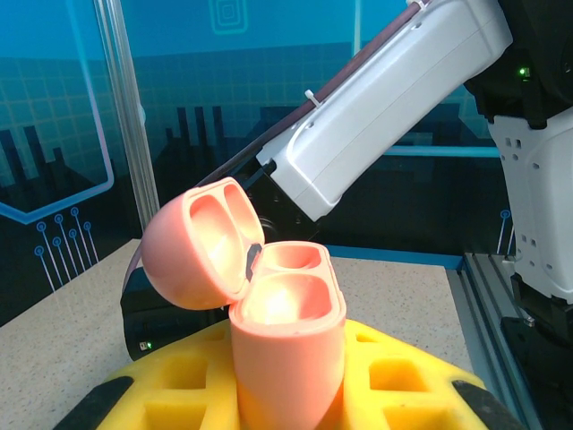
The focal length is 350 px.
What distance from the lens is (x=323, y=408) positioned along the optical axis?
5.9 cm

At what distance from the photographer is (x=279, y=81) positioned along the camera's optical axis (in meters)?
0.683

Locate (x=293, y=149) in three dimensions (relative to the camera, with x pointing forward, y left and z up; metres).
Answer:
(0.225, -0.004, 0.042)

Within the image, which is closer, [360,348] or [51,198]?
[360,348]

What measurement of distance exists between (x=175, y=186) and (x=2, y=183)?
34.6 cm

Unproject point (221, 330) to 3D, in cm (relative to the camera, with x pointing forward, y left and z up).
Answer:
(8.2, 1.5, -2.7)

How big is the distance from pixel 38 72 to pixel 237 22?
1.192 feet

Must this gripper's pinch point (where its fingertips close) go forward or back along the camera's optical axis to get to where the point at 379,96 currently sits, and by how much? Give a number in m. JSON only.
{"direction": "forward", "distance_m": 0.133}

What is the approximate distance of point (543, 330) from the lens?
1.272ft

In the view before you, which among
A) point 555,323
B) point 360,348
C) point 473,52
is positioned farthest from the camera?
point 555,323

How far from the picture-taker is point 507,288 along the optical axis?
586 mm

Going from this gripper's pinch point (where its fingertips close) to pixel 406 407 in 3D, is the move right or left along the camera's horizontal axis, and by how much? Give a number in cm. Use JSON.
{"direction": "right", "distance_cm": 1.9}

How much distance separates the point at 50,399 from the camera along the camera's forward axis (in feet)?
1.380

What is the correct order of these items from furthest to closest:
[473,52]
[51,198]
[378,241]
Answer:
[378,241], [51,198], [473,52]

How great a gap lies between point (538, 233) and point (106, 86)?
2.621 ft

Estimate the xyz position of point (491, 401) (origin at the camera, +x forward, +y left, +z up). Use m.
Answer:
(0.056, -0.034, -0.031)

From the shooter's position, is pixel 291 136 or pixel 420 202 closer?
pixel 291 136

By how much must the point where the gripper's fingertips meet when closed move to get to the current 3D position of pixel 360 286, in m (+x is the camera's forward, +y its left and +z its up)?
(0.520, -0.129, -0.092)

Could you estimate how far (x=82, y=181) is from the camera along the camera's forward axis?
695 millimetres

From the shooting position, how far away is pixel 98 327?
542 millimetres

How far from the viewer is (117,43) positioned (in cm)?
71.7

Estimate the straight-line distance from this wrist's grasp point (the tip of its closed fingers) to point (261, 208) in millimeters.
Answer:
140

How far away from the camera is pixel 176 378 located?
0.067m

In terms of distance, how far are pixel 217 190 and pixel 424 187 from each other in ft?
2.189

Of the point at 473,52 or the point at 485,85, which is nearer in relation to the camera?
the point at 473,52

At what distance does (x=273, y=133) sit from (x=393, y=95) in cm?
8.9

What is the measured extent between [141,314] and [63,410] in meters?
0.276
